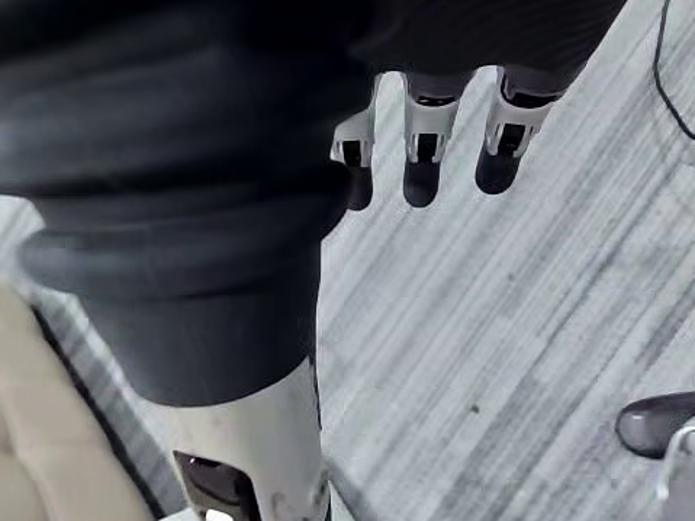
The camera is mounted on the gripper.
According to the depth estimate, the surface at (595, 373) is 20.3 inches from the camera.
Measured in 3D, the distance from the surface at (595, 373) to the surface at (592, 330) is 2.1 inches.
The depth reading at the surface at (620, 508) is 18.2 inches.
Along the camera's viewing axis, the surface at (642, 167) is 22.4 inches out.
